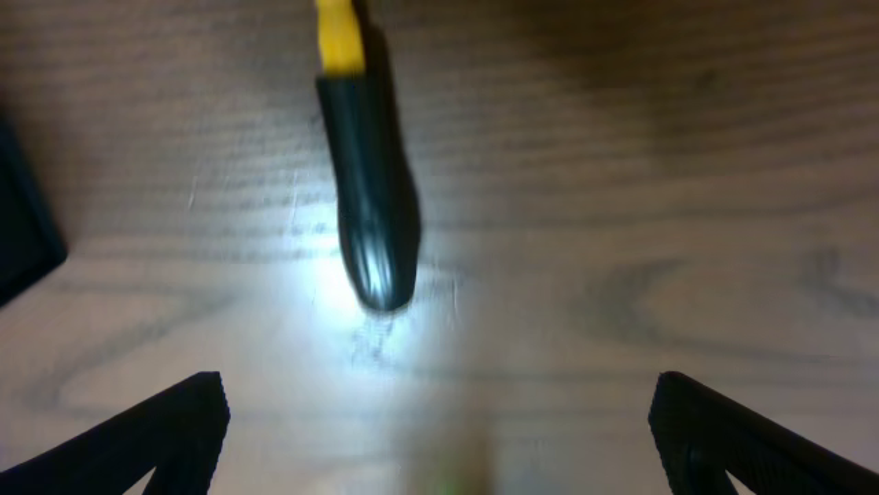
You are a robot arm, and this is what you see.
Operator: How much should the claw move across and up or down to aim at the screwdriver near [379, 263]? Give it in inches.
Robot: 0.7 inches left and 0.4 inches up
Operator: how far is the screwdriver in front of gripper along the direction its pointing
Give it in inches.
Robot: 1.9 inches
